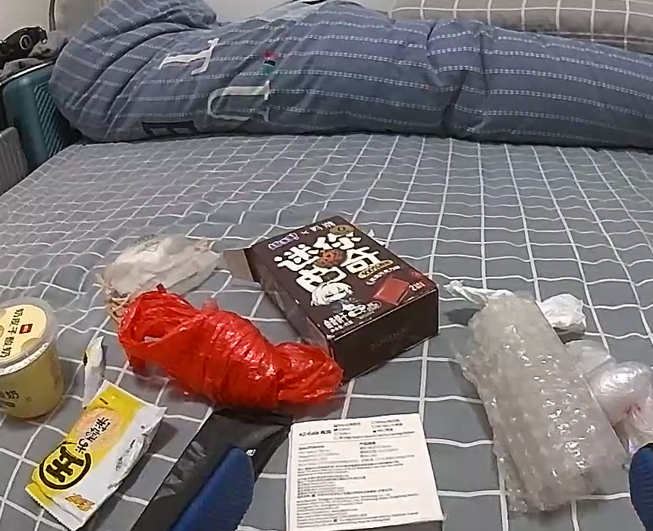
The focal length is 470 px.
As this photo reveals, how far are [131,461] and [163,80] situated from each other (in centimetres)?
89.7

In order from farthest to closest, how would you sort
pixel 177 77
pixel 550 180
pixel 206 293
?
pixel 177 77 > pixel 550 180 > pixel 206 293

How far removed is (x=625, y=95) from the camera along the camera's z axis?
2.248ft

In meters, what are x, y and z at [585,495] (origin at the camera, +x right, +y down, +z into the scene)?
(0.143, 0.132, 0.213)

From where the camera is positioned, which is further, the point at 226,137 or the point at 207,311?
the point at 226,137

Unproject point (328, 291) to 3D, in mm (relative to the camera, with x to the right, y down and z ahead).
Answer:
(2, 19, 335)

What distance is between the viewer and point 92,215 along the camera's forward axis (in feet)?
2.250

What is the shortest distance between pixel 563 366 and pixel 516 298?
0.067m

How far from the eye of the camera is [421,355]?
33.0 centimetres

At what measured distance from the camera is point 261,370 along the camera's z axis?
0.288 metres

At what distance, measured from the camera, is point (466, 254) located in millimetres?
451

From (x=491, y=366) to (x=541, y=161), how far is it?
56.7 cm

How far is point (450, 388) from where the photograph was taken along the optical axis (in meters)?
0.299

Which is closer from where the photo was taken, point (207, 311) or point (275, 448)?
point (275, 448)

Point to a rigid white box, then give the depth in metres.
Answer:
(362, 483), 0.201 metres

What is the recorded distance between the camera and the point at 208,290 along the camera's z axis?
0.446 meters

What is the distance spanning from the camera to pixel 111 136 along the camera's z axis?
1.069 m

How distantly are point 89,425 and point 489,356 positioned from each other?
0.287 metres
